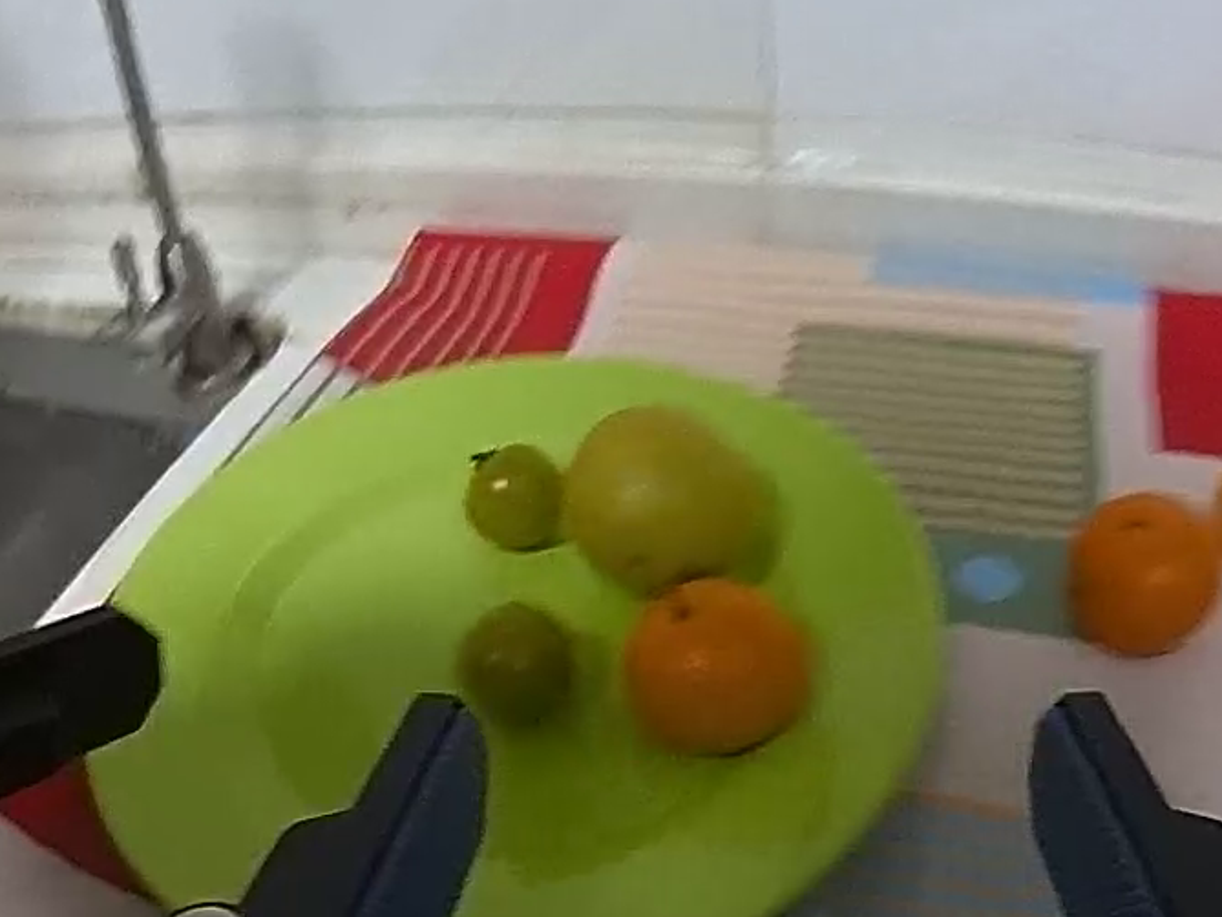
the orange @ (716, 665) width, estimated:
4.1cm
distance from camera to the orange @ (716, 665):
23.7cm
